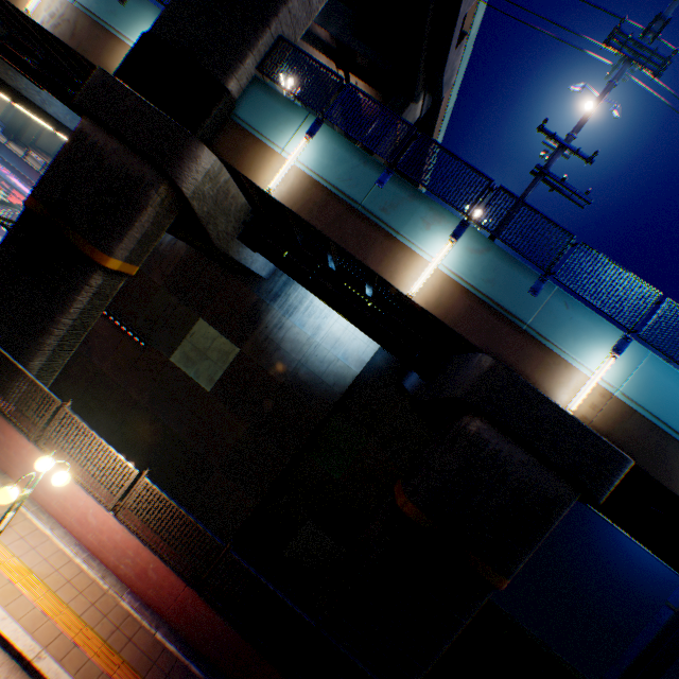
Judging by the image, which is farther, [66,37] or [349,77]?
[349,77]

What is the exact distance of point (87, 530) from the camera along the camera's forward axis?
7742mm

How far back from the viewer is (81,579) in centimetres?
716

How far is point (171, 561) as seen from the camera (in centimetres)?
750

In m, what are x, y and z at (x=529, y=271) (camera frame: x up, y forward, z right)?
(1.83, 9.09, 5.10)

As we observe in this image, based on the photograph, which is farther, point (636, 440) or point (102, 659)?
point (636, 440)

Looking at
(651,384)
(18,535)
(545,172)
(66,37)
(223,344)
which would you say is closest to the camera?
(18,535)

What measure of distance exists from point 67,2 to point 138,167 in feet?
21.7

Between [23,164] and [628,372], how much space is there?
165 feet

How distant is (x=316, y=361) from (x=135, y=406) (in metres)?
10.9

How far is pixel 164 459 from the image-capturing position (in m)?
19.3

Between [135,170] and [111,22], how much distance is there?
5293 millimetres

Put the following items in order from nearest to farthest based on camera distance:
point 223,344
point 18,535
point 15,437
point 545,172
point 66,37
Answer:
1. point 18,535
2. point 15,437
3. point 545,172
4. point 66,37
5. point 223,344

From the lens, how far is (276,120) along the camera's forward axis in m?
9.89

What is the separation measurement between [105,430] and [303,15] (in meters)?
21.8

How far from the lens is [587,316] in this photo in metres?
8.91

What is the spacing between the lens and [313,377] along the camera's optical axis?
731 inches

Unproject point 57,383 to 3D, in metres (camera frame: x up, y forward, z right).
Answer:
(-2.61, 20.14, -16.71)

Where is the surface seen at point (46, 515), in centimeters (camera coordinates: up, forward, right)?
(-402, 778, -672)

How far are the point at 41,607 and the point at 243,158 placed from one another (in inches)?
445

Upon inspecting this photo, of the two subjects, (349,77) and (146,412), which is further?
(349,77)

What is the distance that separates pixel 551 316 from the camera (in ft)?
29.5

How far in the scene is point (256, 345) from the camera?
18.9 metres
